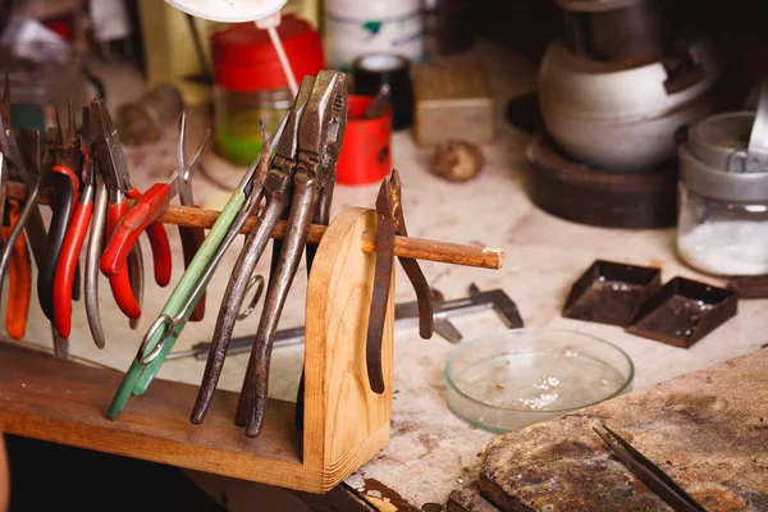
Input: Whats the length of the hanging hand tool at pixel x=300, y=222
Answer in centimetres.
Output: 19.1 centimetres
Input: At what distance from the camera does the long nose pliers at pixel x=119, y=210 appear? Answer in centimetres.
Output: 91.2 centimetres
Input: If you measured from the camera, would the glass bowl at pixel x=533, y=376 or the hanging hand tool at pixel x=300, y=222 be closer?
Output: the hanging hand tool
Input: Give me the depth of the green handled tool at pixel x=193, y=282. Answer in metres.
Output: 0.872 metres
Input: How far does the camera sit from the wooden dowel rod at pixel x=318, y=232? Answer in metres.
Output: 0.875 metres
